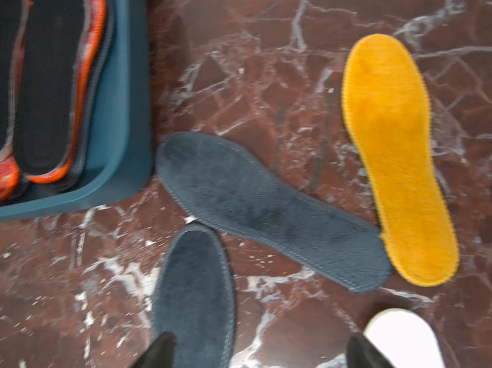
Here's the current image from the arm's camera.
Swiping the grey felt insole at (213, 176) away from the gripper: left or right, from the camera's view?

left

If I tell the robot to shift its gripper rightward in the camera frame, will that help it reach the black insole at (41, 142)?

no

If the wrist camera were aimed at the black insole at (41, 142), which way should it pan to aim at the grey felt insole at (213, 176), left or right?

right

